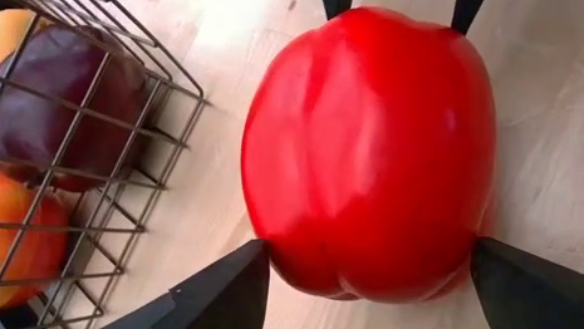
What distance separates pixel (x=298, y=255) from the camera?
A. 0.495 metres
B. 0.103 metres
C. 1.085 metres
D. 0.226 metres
B
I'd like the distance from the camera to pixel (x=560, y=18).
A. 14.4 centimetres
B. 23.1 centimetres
A
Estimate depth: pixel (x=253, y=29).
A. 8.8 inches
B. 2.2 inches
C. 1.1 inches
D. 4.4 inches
A
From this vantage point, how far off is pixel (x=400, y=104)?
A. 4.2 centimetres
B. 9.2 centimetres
B
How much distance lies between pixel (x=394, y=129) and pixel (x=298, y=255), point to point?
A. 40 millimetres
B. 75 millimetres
A
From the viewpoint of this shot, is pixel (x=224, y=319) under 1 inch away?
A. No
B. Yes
A
